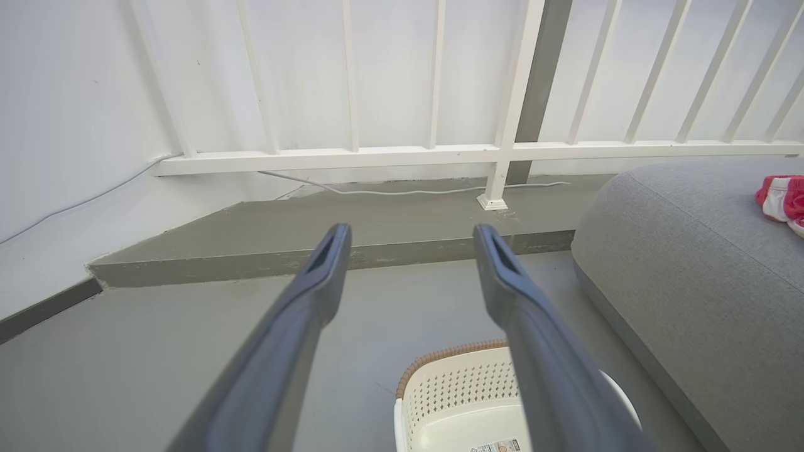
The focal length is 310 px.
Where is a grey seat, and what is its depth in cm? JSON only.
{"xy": [691, 264], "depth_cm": 41.7}
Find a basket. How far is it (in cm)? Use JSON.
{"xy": [459, 413], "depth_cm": 49.3}
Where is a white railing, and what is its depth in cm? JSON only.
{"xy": [498, 152], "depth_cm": 79.0}
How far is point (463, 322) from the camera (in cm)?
64.6
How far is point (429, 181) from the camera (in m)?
1.006
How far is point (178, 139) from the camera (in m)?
0.665
